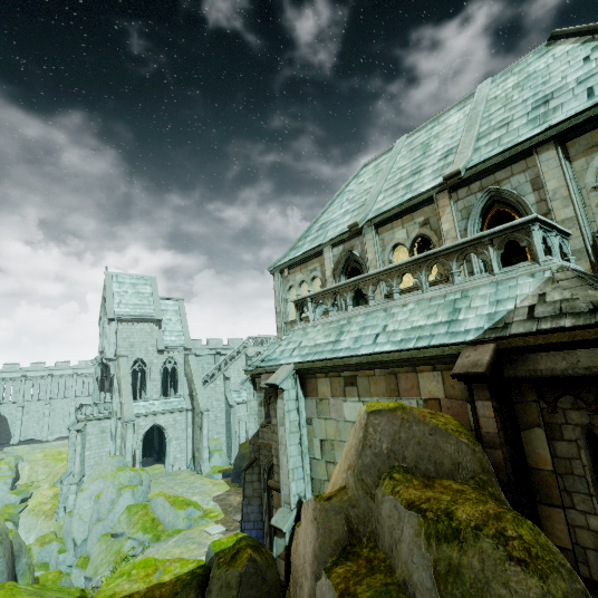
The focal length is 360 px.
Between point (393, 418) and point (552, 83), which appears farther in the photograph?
point (552, 83)

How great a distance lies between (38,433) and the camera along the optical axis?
59986 millimetres

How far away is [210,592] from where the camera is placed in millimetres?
7611

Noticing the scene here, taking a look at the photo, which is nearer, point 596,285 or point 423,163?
point 596,285

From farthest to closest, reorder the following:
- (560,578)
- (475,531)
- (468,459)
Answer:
(468,459)
(475,531)
(560,578)

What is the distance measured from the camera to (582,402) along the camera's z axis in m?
6.43

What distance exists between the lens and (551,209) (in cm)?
951

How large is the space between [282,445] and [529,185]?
1094cm

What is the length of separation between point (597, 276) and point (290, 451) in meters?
9.82

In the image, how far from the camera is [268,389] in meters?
14.3

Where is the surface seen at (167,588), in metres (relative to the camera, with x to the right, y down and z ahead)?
(-2.77, 6.09, 7.86)

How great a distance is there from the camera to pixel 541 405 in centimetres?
695

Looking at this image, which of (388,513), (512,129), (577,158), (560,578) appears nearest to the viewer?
(560,578)

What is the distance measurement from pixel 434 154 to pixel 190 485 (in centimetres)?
3139

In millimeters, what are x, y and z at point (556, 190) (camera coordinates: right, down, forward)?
(6892, -2927, 9470)

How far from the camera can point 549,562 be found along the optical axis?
14.0ft

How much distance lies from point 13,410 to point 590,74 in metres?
77.5

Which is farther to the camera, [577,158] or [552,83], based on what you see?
[552,83]

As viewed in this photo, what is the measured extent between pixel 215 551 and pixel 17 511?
125ft

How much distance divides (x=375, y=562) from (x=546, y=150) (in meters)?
10.7

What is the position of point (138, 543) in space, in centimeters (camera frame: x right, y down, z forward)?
(-968, 1474, 2234)

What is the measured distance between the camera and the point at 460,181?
11598mm

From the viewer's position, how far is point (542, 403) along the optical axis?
6937 mm
